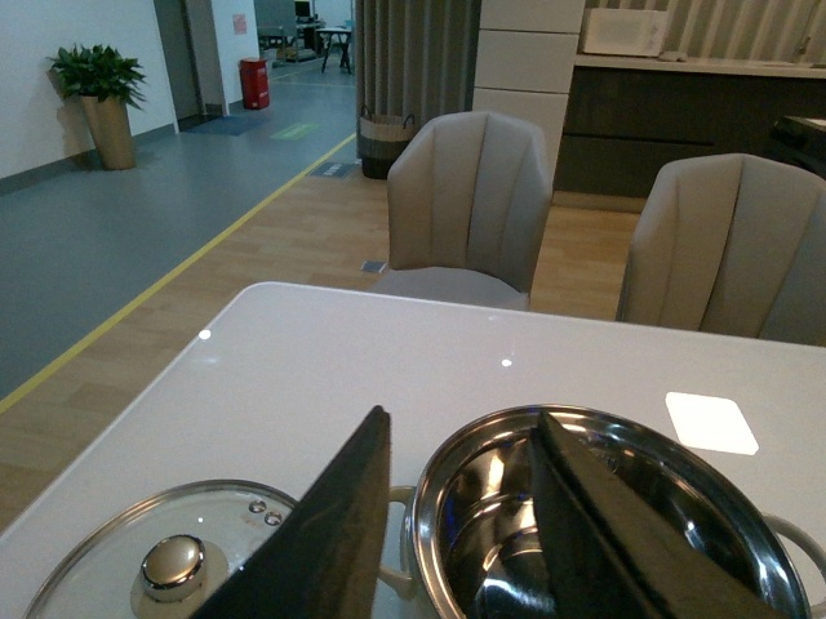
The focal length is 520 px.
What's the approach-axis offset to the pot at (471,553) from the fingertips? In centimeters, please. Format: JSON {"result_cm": 17.3}
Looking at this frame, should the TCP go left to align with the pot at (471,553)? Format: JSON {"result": false}
